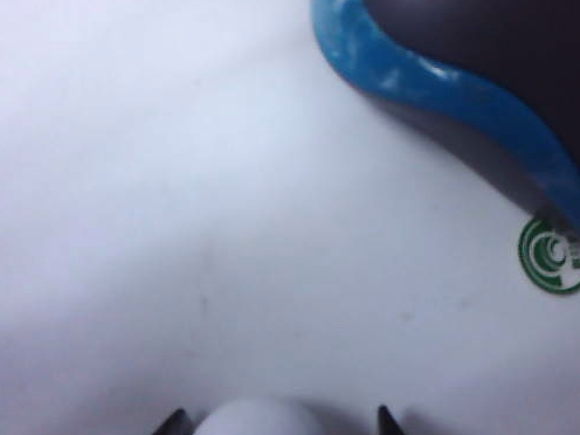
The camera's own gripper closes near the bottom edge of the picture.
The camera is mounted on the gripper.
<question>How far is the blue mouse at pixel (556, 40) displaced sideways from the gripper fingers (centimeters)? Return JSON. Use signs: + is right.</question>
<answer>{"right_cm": 4.3}</answer>
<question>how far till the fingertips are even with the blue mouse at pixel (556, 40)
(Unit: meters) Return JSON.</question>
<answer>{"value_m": 0.024}</answer>
